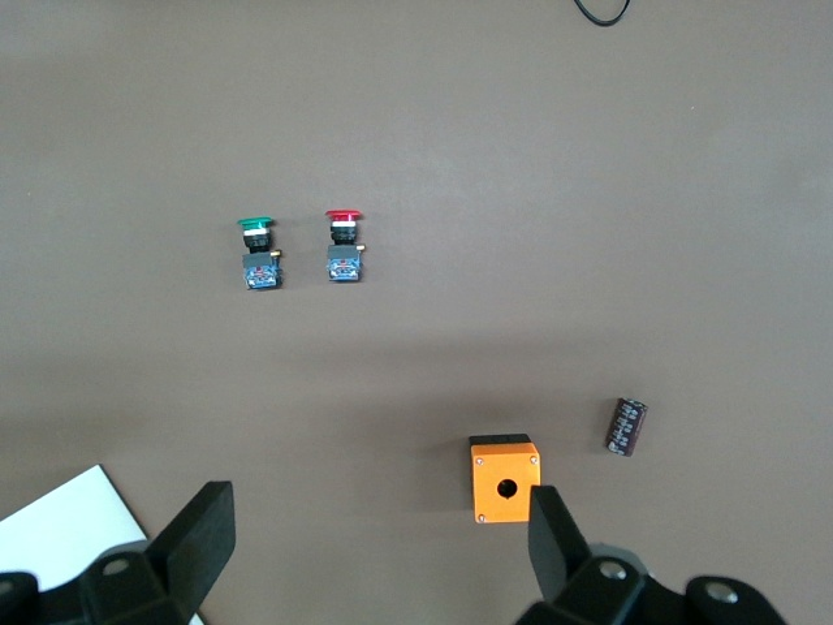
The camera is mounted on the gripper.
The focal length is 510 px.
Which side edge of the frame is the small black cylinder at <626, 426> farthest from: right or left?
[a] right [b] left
[b] left
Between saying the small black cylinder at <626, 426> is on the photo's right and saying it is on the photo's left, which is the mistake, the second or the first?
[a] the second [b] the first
[a] the second
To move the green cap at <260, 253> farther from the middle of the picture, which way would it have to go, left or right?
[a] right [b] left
[b] left
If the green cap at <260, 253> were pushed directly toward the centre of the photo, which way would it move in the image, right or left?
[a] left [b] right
[b] right
